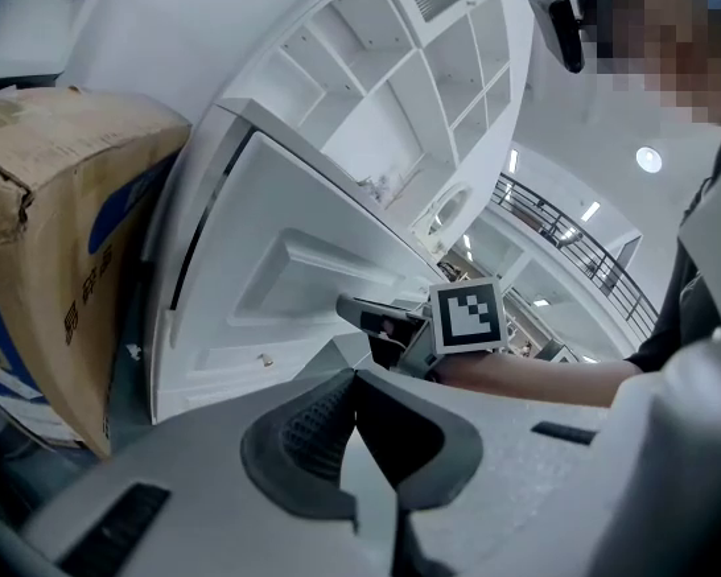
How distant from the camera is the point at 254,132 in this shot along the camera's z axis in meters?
0.114

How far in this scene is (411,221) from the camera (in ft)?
3.524

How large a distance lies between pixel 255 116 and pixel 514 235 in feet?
15.788

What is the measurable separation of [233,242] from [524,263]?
4789 millimetres

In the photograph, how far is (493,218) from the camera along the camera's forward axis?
12.149 ft

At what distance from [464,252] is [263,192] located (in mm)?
5932

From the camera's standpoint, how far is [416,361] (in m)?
0.188

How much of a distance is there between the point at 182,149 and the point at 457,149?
4.096 feet

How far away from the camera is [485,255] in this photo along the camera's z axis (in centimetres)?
471.4

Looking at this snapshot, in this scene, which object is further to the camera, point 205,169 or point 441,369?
point 441,369

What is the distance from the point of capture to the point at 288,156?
0.128 m

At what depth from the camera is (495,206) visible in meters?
3.623

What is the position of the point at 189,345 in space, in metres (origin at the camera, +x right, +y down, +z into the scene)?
(-0.219, 0.077, 0.204)

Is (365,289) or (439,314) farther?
(365,289)

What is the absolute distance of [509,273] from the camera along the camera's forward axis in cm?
358.5

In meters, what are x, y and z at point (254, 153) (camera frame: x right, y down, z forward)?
(-0.075, -0.095, 0.112)

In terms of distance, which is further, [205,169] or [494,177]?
[494,177]
